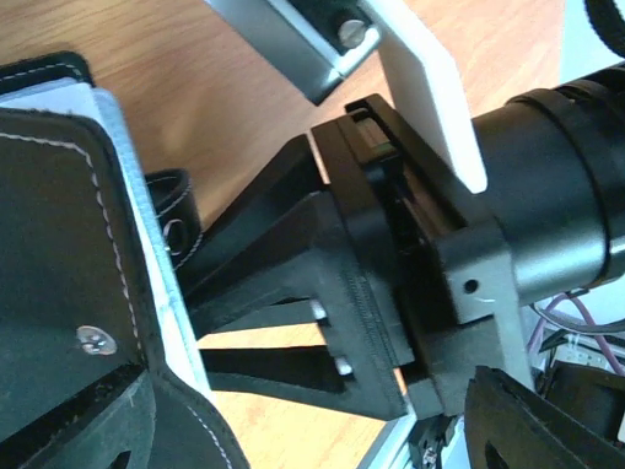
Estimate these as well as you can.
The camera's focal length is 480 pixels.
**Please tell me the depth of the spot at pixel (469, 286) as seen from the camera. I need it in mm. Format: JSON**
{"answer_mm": 93}

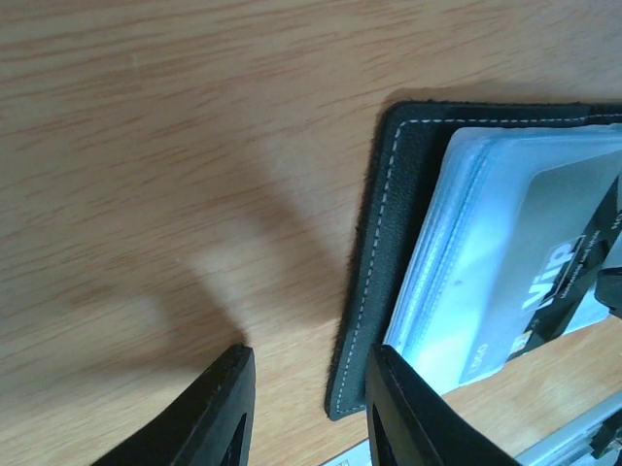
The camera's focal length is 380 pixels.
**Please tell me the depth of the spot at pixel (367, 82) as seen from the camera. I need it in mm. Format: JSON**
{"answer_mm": 70}

